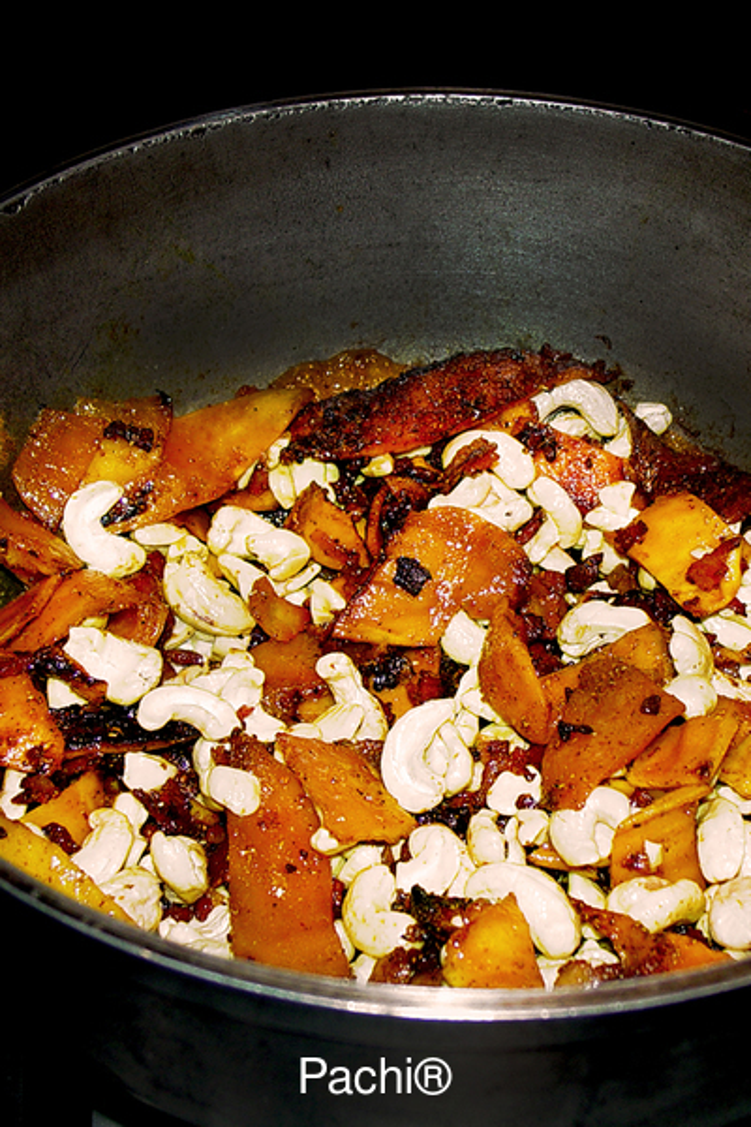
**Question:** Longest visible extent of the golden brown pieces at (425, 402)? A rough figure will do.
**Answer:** About 4 inches, I think.

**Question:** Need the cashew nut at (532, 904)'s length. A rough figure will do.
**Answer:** About 1 inch, I think.

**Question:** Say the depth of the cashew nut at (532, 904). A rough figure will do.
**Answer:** Roughly 13 inches.

